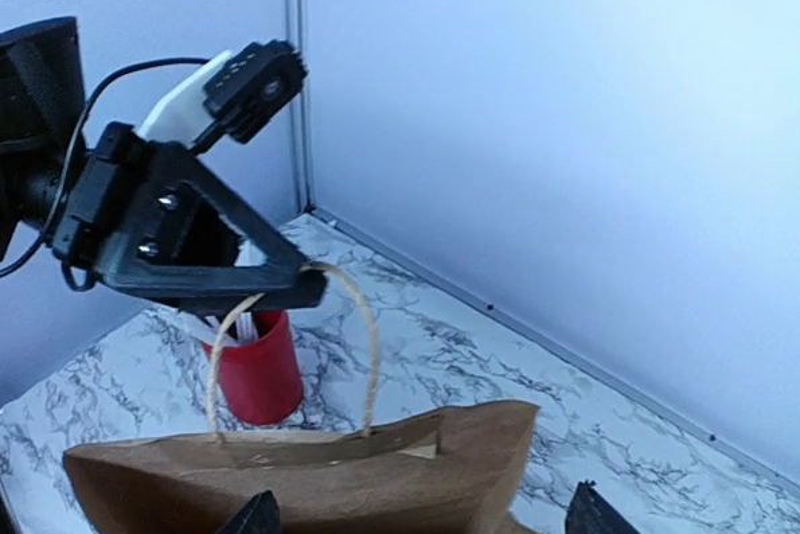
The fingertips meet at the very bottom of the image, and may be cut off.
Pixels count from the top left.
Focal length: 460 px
The red cup at pixel <258, 373> sideways from the fingers: how far? Tell me briefly.
Answer: Roughly 173 mm left.
Ignoring left-right and up-down, how far ahead of the fingers along the gripper's pointing direction is the red cup at pixel <258, 373>? Tell me briefly.
Answer: The red cup at pixel <258, 373> is 325 mm ahead.
